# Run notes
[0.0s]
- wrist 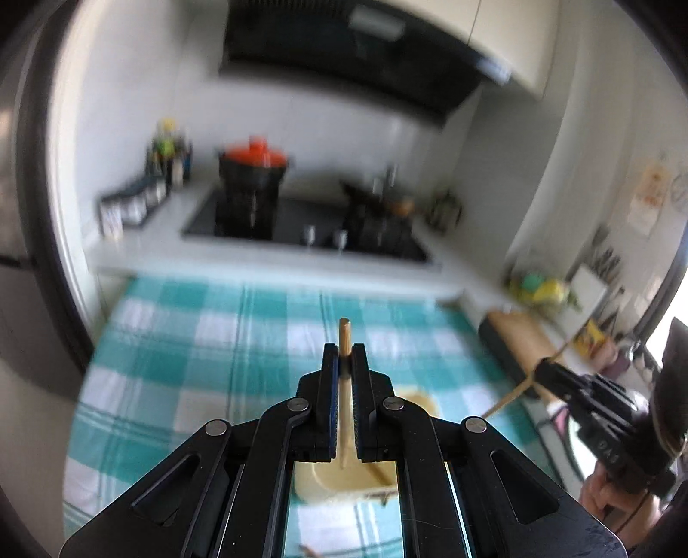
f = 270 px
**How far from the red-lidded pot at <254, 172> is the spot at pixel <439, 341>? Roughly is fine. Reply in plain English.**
Measured in 3D, the distance from the spot at pixel <439, 341> to the red-lidded pot at <254, 172> is 637 mm.

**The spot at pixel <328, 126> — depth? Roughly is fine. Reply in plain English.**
The spot at pixel <328, 126> is at a depth of 893 mm.

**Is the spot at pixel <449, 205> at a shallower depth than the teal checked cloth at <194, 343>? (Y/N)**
N

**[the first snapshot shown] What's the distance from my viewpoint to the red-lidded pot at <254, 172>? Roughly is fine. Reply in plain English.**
The red-lidded pot at <254, 172> lies at roughly 635 mm from the camera.

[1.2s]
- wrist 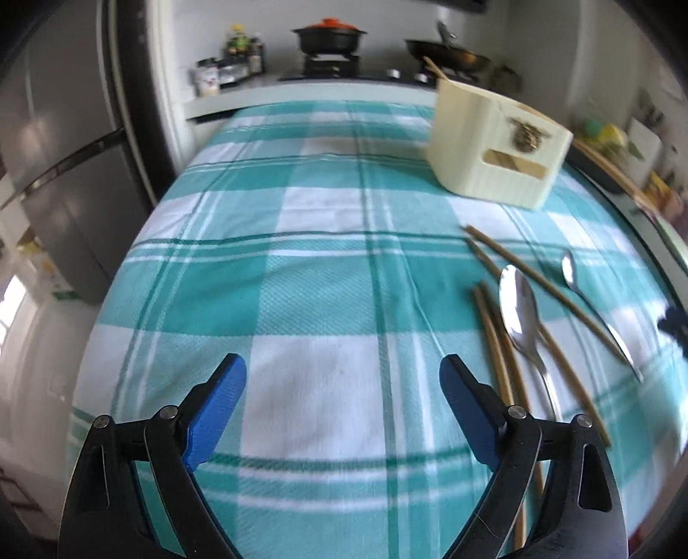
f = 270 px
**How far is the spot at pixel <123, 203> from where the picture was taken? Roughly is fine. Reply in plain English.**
The camera sees the spot at pixel <123, 203> at a depth of 593 mm.

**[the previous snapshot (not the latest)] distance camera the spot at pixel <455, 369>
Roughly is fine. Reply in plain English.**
The spot at pixel <455, 369> is at a depth of 531 mm.

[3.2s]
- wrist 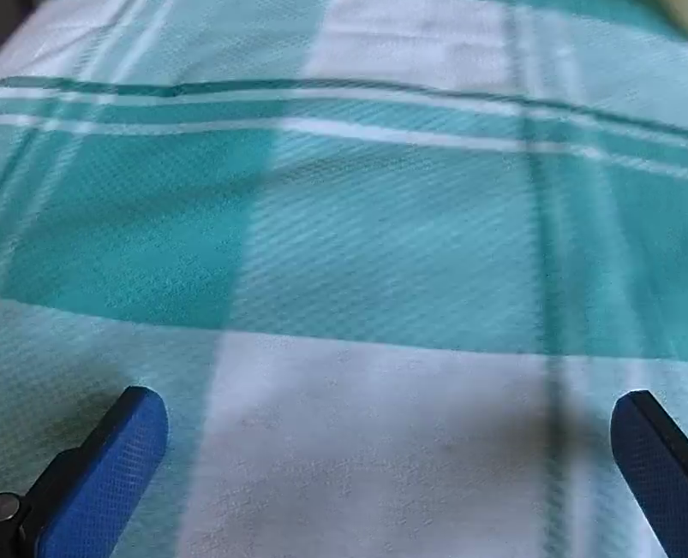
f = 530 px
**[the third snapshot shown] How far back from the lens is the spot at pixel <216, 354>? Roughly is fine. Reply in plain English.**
The image puts the spot at pixel <216, 354> at a depth of 122 mm.

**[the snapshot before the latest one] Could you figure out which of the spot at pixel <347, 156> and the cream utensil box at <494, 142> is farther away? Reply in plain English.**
Between the spot at pixel <347, 156> and the cream utensil box at <494, 142>, the one lying at greater depth is the spot at pixel <347, 156>.

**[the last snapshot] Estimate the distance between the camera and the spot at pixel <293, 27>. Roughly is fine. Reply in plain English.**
In camera coordinates, the spot at pixel <293, 27> has a depth of 197 mm.

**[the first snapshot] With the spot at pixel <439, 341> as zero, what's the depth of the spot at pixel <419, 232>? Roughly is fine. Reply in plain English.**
Depth-wise, the spot at pixel <419, 232> exceeds the spot at pixel <439, 341> by 446 mm.

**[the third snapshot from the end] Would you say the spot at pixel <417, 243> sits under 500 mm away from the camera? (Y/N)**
N

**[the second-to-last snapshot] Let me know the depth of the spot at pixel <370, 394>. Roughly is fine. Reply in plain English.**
The spot at pixel <370, 394> has a depth from the camera of 138 mm.

